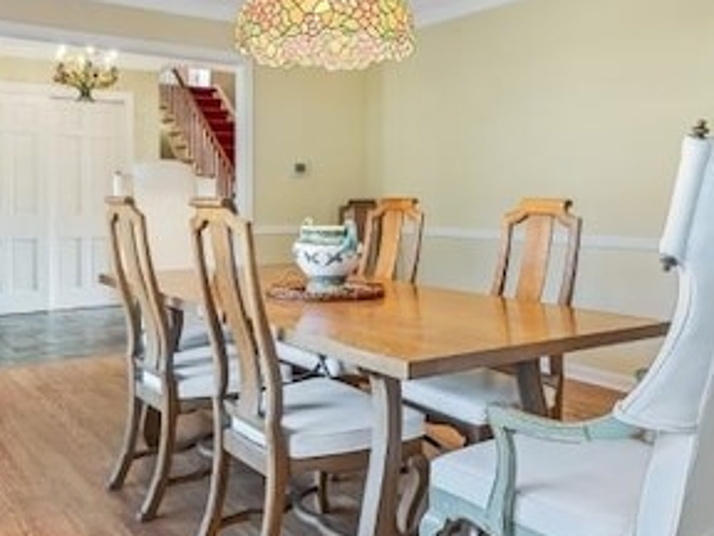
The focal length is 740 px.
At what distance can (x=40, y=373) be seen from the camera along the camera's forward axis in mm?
4392

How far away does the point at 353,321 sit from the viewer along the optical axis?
2.12 metres

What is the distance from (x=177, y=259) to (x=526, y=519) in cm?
326

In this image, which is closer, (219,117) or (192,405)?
(192,405)

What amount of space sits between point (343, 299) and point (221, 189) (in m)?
4.48

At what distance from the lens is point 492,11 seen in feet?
16.2

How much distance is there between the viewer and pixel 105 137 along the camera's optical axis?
6.98 meters

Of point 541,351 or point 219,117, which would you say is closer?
point 541,351

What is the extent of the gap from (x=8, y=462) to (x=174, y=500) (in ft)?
2.70

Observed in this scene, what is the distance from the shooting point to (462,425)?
229 centimetres

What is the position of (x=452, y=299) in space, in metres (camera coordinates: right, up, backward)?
(0.33, -0.10, -2.65)

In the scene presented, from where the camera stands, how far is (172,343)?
8.28 feet

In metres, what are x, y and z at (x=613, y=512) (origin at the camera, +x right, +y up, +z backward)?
(0.47, -0.45, -1.46)

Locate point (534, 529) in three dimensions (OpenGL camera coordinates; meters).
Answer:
(0.35, -0.52, -1.56)

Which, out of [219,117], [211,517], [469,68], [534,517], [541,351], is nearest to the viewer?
[534,517]

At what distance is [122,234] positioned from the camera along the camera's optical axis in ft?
8.28

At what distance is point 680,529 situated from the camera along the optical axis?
1.39 m

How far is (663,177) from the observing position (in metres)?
4.10

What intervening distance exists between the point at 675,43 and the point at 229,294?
3137 millimetres

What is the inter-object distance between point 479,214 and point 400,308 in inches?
114

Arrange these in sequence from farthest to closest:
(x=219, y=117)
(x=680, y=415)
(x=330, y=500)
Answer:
(x=219, y=117), (x=330, y=500), (x=680, y=415)

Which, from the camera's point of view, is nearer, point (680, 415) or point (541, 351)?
point (680, 415)

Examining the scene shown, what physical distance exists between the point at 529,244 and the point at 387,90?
3333mm
